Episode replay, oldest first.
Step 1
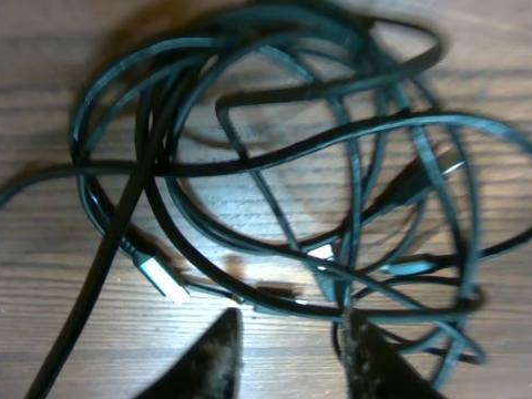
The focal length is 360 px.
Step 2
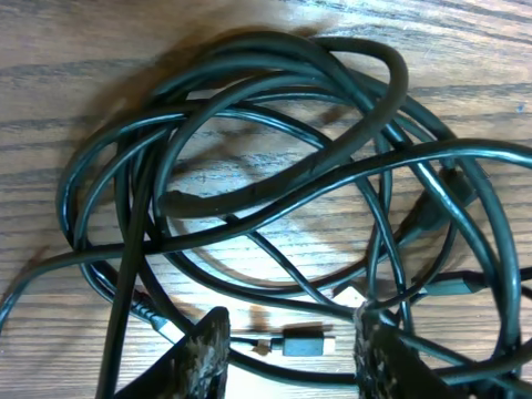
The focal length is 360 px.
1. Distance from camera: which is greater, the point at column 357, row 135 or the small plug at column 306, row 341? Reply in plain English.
The small plug at column 306, row 341, I'd say.
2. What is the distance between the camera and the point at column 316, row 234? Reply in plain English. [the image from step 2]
5.8 inches, roughly.
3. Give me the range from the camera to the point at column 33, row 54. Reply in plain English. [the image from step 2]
Looks like 4.1 inches.
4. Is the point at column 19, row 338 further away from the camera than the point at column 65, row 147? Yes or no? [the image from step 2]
Yes
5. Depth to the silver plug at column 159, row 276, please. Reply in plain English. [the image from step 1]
Roughly 6.8 inches from the viewpoint.
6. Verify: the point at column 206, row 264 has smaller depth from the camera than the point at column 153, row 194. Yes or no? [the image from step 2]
No
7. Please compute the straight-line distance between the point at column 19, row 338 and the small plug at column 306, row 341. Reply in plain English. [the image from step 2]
The distance is about 5.2 inches.
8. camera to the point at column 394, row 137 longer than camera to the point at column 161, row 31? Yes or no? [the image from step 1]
Yes
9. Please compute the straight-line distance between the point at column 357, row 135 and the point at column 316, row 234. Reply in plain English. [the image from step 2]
That's roughly 2.7 inches.
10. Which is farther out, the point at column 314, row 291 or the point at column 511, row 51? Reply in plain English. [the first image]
It's the point at column 314, row 291.
